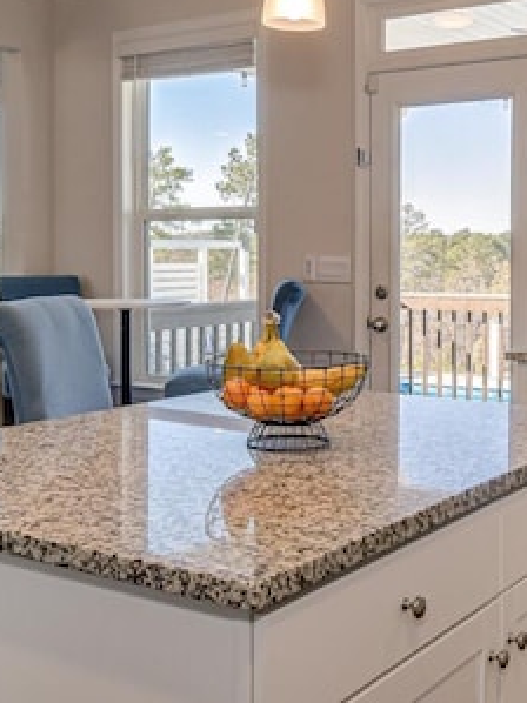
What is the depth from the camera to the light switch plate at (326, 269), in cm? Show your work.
Edges: (306, 269), (352, 269)
Actual size parallel to the image plane ≈ 21.1 cm
Apparent size = 352 − 306 = 46 px
Focal length ≈ 1010 px
Distance = focal length × actual size / apparent size = 1010 × 21.1 / 46 = 463.3 cm
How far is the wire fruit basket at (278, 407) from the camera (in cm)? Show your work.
Edges: (207, 370), (368, 362)
Actual size parallel to the image plane ≈ 27.8 cm
Apparent size = √((368 − 207)² + (370 − 362)²) = 161 px
Distance = focal length × actual size / apparent size = 1010 × 27.8 / 161 = 174.4 cm
